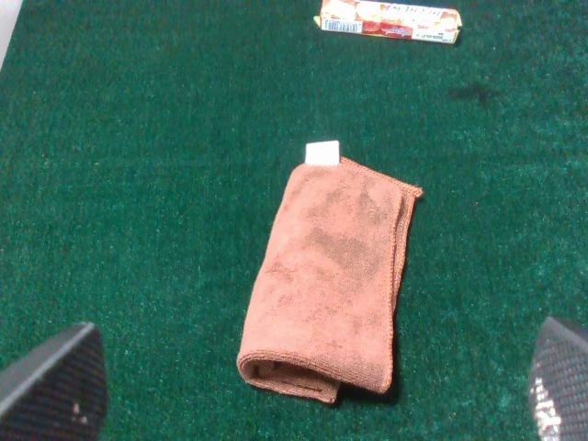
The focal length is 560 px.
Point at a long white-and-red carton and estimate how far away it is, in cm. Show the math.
Position in the image: (390, 20)
Opposite edges: (319, 13), (461, 27)
Size in pixels = √((461 − 319)² + (27 − 13)²) = 143 px
Actual size ≈ 13.2 cm
Distance from the camera = focal length × actual size ÷ size in pixels = 560 × 13.2 ÷ 143 = 51.7 cm
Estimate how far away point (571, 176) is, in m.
0.449
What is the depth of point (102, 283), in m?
0.404
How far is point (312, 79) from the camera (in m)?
0.508
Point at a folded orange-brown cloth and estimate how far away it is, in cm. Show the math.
Position in the image: (333, 284)
Opposite edges: (308, 398), (356, 163)
Size in pixels = √((356 − 308)² + (398 − 163)²) = 240 px
Actual size ≈ 17.5 cm
Distance from the camera = focal length × actual size ÷ size in pixels = 560 × 17.5 ÷ 240 = 40.8 cm
